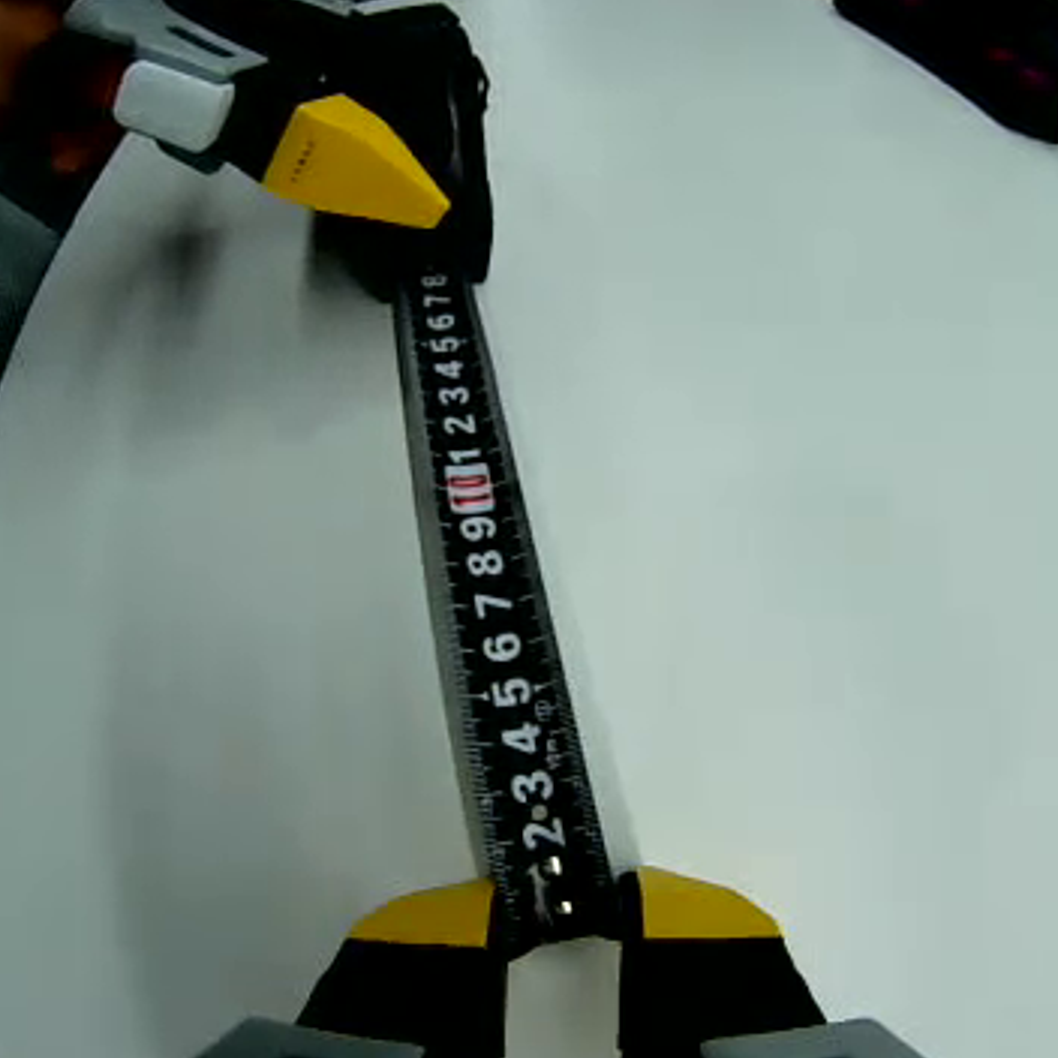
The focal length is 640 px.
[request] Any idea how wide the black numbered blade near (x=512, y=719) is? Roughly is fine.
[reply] About 2 cm.
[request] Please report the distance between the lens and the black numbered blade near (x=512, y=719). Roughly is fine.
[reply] About 12 cm.
